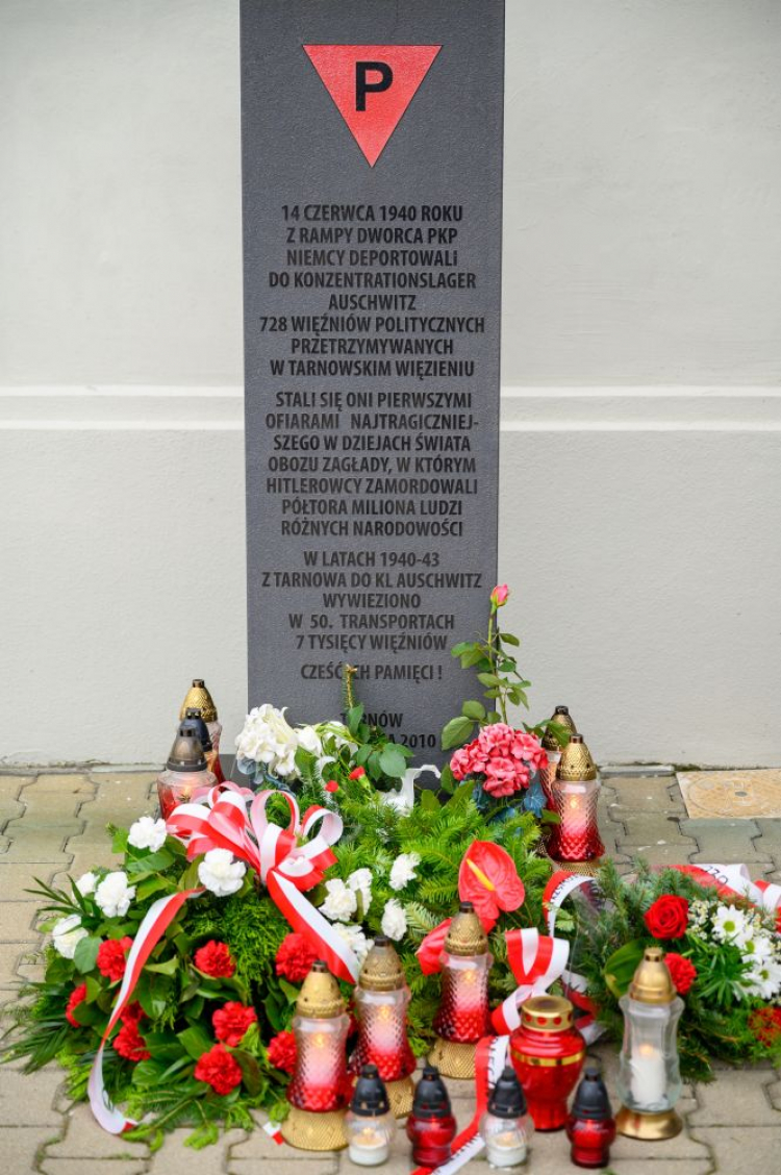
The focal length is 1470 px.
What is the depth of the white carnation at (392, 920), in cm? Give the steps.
Edges: (398, 902), (390, 939)
Real size: about 9.3 cm
Size in the image = sqrt((398 - 390)^2 + (939 - 902)^2) = 38 px
Depth = focal length * real size / size in the image = 1470 * 9.3 / 38 = 359.8 cm
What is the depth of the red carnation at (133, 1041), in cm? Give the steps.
Edges: (123, 1023), (137, 1062)
Real size: about 9.6 cm
Size in the image = sqrt((137 - 123)^2 + (1062 - 1023)^2) = 41 px
Depth = focal length * real size / size in the image = 1470 * 9.6 / 41 = 344.2 cm
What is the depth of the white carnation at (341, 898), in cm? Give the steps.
Edges: (339, 878), (339, 922)
Real size: about 10.6 cm
Size in the image = 922 - 878 = 44 px
Depth = focal length * real size / size in the image = 1470 * 10.6 / 44 = 354.1 cm
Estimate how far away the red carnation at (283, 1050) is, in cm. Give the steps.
Edges: (285, 1030), (285, 1073)
Real size: about 9.8 cm
Size in the image = 1073 - 1030 = 43 px
Depth = focal length * real size / size in the image = 1470 * 9.8 / 43 = 335.0 cm
